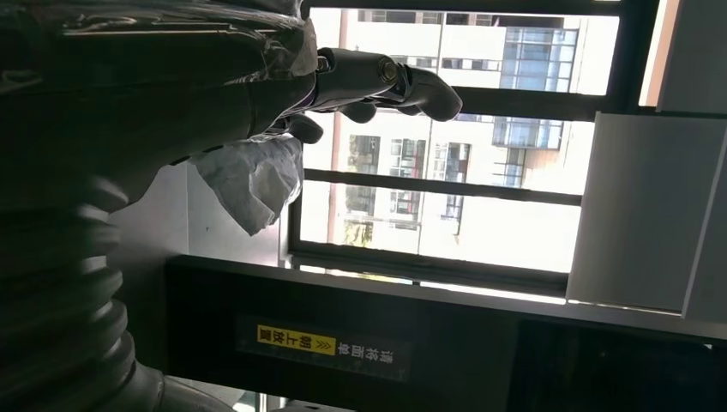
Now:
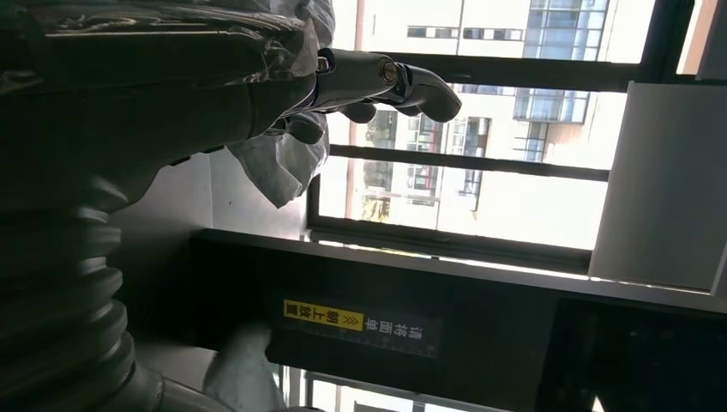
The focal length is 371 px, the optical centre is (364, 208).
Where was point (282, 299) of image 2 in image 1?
[256, 325]
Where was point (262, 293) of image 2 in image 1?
[236, 318]
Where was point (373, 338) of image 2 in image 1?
[345, 363]
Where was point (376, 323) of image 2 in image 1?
[348, 347]
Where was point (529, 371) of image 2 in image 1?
[497, 393]
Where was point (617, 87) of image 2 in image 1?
[586, 117]
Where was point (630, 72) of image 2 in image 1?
[597, 103]
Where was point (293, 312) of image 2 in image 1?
[267, 337]
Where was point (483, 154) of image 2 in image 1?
[464, 178]
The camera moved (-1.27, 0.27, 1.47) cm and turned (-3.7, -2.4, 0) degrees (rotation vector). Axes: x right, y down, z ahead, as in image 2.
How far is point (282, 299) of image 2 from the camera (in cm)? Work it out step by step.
Same point in image 1: (256, 325)
Lens distortion: small
Corrected for the turn = (256, 325) rotated by (3.7, 2.4, 0) degrees = (274, 298)
Disparity in x = 274 - 282 = -8 px, too small to triangulate
Estimated depth: about 42.7 cm
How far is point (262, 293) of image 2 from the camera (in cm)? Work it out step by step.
Same point in image 1: (236, 318)
Lens distortion: small
Corrected for the turn = (236, 318) rotated by (3.7, 2.4, 0) degrees = (255, 291)
Disparity in x = 255 - 262 = -7 px, too small to triangulate
Estimated depth: about 43.2 cm
